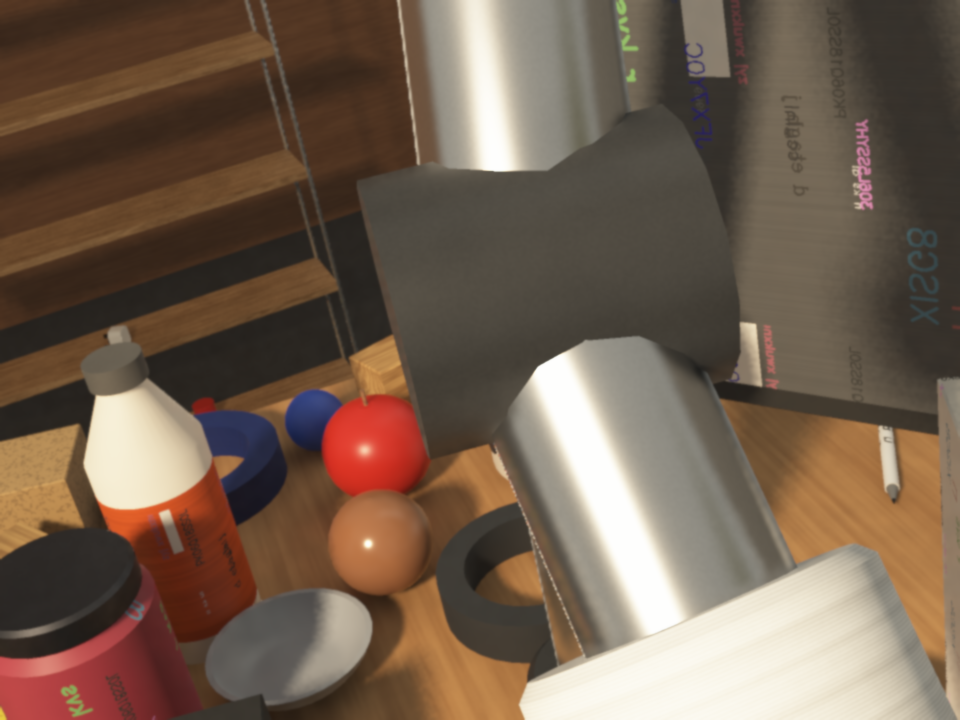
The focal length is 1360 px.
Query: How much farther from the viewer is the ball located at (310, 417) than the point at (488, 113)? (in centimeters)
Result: It's 60.7 cm farther away.
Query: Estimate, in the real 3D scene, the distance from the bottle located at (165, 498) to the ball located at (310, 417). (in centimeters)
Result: Roughly 19.7 cm in a straight line.
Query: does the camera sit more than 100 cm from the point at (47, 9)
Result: Yes.
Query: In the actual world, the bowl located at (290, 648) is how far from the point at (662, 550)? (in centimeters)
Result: Best guess: 50.3 cm.
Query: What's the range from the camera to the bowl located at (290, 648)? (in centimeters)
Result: Looks like 70.9 cm.
